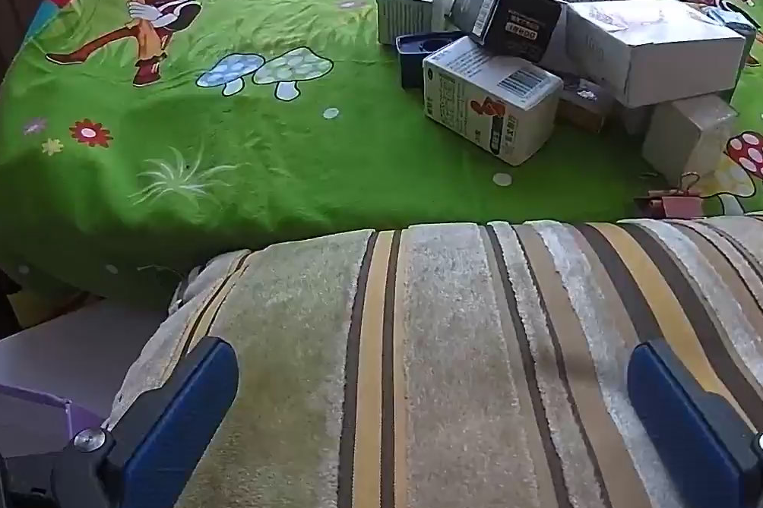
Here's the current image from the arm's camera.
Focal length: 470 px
### How wide does the small white box located at (501, 102) measure? No need to be exact.
2 inches

### What's the end-to-end length of the small white box located at (501, 102)? No need to be exact.
3 inches

### For this image, determine the depth of the storage box located at (687, 137). No need to be exact.
9 inches

